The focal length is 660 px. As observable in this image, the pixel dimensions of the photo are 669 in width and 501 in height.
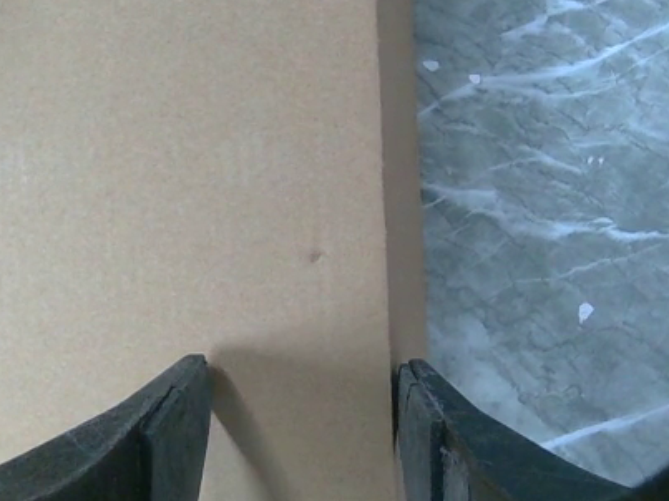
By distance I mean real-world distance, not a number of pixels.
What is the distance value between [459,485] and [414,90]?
0.453ft

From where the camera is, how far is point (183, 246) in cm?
14.7

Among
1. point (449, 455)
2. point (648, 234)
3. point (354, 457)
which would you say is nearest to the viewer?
point (449, 455)

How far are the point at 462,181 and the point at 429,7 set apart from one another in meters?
0.05

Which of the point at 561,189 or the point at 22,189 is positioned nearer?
the point at 22,189

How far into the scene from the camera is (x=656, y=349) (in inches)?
7.21

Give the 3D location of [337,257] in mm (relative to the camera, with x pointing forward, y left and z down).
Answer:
(140, -1, 2)

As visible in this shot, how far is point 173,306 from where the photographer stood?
0.15 meters

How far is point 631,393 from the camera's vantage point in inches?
7.28

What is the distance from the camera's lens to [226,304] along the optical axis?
14.5cm

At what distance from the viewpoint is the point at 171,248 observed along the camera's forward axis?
147 millimetres

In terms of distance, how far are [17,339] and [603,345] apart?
0.16 metres

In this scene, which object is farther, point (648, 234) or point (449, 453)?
point (648, 234)

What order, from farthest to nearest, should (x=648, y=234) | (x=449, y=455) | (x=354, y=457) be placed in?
(x=648, y=234) > (x=354, y=457) > (x=449, y=455)

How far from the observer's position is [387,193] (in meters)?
0.14

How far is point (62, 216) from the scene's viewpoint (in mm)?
153

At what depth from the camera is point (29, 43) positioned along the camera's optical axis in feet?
0.51

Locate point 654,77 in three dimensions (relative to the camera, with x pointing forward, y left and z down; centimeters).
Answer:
(18.1, -8.7, -4.7)

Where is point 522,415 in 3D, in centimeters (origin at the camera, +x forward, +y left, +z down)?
(19.3, -5.6, 4.9)

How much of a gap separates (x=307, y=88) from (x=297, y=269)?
0.127 ft

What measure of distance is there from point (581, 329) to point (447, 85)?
81mm

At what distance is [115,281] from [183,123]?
39 millimetres

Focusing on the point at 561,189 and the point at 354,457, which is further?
the point at 561,189
